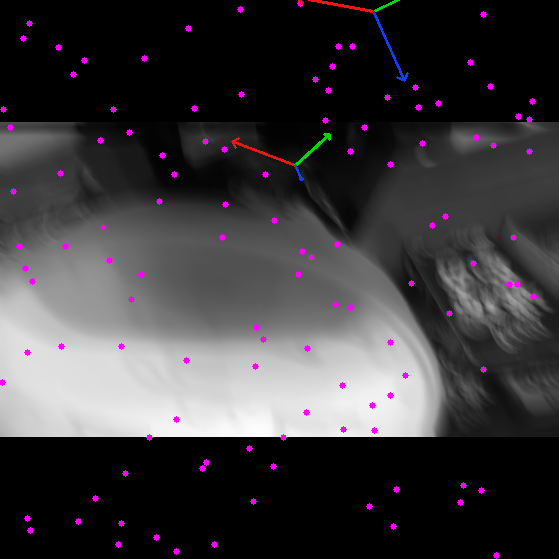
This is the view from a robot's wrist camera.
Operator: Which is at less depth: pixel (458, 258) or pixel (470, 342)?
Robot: pixel (470, 342)
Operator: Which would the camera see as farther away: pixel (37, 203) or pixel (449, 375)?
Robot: pixel (37, 203)
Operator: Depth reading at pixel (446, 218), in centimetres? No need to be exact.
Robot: 31 cm
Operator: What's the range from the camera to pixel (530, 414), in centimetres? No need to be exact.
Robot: 34 cm
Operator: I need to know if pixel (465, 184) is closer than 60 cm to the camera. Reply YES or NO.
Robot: YES
